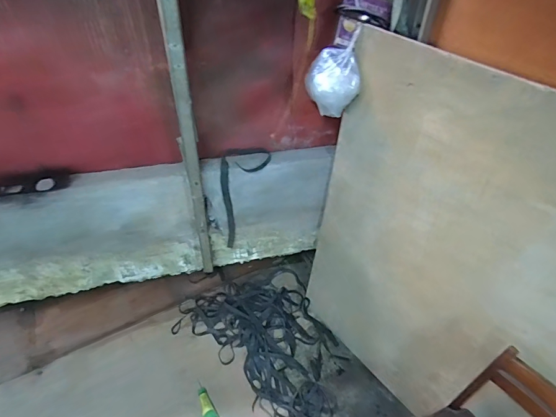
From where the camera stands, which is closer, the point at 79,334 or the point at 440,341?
the point at 440,341

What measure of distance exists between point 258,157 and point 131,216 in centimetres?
46.5

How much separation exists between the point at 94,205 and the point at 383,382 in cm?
127.8

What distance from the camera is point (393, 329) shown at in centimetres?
124.7

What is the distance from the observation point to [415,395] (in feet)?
4.15

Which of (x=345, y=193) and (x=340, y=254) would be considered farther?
(x=340, y=254)

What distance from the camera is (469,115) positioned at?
0.78 m

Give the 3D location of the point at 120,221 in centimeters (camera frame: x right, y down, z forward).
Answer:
(-52.1, 4.5, 118.7)

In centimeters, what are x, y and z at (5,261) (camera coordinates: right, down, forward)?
(-87.8, 17.1, 116.7)

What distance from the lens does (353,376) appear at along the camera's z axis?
144.7cm

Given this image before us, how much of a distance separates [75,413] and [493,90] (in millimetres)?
1682

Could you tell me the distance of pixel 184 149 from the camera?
3.258 feet

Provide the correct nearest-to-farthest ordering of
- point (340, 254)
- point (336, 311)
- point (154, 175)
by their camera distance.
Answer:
point (154, 175) < point (340, 254) < point (336, 311)

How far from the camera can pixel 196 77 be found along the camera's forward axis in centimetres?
106.8

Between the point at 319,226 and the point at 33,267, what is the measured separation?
3.322 feet

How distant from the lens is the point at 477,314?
3.072ft

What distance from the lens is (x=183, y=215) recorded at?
1.22 m

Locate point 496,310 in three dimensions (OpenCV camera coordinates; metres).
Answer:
(0.569, 0.265, 0.888)

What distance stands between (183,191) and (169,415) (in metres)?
0.85

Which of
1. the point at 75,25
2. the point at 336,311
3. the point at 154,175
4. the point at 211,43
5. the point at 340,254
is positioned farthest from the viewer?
the point at 336,311

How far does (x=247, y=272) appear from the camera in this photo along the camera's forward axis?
182.0cm

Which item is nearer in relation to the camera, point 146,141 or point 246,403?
point 146,141

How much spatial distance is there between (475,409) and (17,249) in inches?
59.79
